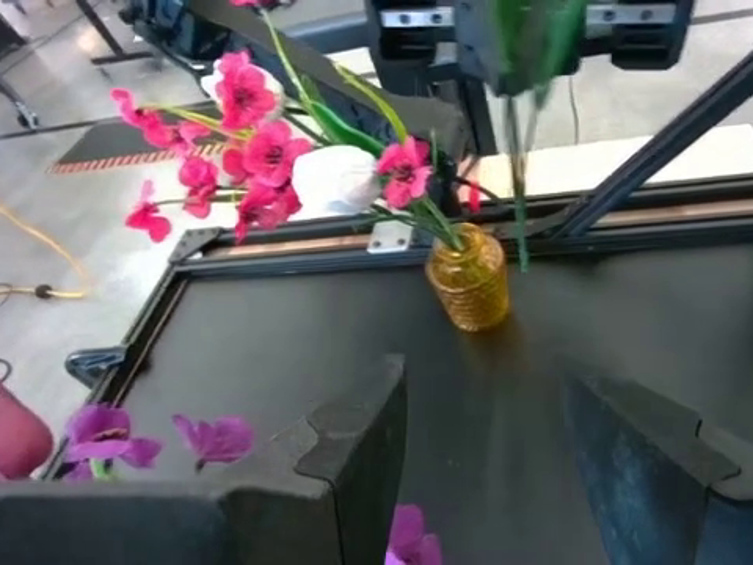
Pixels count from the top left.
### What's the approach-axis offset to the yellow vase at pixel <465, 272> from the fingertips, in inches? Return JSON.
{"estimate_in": 13.5}

